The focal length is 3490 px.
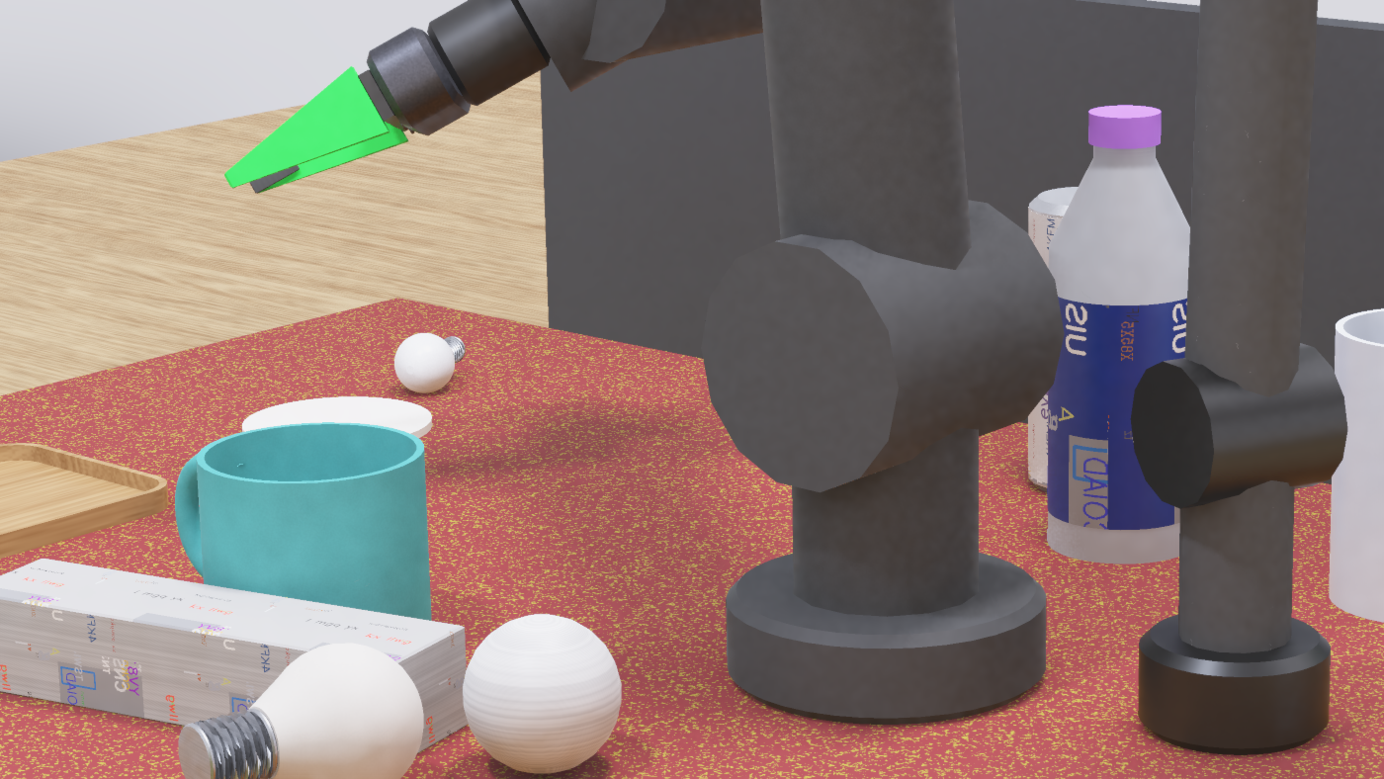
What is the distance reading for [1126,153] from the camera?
57.09 inches

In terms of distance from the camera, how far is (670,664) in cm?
136.3

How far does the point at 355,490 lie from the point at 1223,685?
336mm

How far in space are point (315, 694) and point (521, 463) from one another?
455 millimetres

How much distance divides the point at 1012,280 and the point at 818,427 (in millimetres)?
95

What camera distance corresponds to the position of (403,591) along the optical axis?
135.4 centimetres

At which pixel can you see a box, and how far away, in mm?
[196,645], 1294 mm

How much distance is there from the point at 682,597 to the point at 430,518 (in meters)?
0.17

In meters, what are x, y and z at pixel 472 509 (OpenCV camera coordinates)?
(-0.099, 0.054, 1.576)

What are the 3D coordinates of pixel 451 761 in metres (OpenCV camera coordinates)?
(-0.087, 0.135, 1.265)

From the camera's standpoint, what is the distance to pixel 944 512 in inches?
51.25

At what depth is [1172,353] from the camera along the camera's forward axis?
1.46 meters

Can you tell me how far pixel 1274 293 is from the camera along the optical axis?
4.003 feet

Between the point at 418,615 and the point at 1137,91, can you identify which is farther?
the point at 1137,91

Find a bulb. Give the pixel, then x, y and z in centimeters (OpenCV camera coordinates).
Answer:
(315, 723), at (-12.9, 11.4, 119.8)

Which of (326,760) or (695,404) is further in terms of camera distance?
(695,404)

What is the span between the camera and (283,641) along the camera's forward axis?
4.193 feet

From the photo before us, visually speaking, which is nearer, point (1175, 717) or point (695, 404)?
point (1175, 717)

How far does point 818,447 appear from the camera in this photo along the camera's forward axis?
1.28 m
